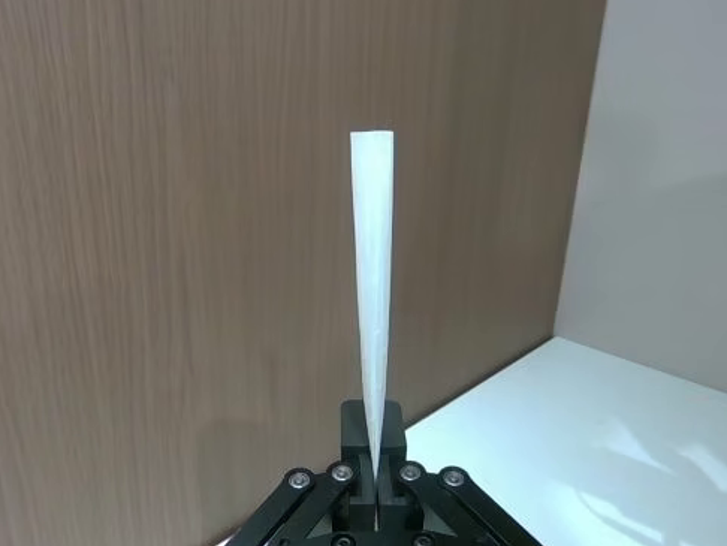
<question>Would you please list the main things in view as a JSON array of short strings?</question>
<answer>["black gripper", "thin white strip", "brown wood-grain panel", "white surface", "pale grey wall"]</answer>
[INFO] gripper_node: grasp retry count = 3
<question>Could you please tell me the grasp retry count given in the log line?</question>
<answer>The grasp retry count is 3.</answer>
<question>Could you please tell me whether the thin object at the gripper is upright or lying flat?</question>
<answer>Upright</answer>
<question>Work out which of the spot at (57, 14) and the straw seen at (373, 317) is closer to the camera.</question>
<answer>The straw seen at (373, 317).</answer>
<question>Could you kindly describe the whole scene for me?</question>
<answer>A black mechanical gripper at the bottom of the view has a thin white strip rising from between its fingers. Behind it is a brown panel with a wood-grain pattern, with a glossy white surface and a pale grey wall to the right.</answer>
